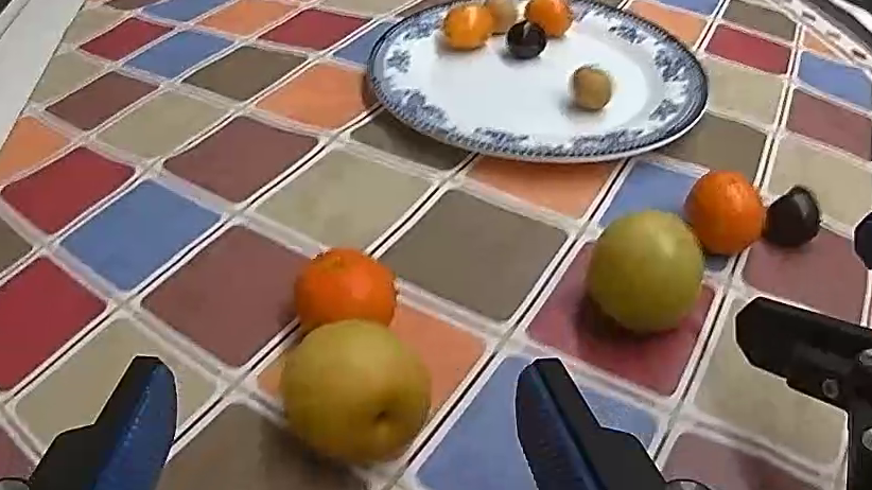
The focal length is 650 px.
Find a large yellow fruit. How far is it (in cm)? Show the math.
Position in the image: (355, 389)
Endpoints: (282, 390), (429, 390)
Span in pixels = 429 - 282 = 147 px
Actual span ≈ 4.7 cm
Depth = focal length × actual span / span in pixels = 650 × 4.7 / 147 = 20.8 cm
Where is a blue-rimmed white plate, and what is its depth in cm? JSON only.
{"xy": [480, 102], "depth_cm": 37.8}
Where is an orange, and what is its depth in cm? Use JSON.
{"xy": [727, 212], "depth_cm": 25.3}
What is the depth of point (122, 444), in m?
0.09
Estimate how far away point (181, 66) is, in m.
0.47
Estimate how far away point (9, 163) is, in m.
0.39
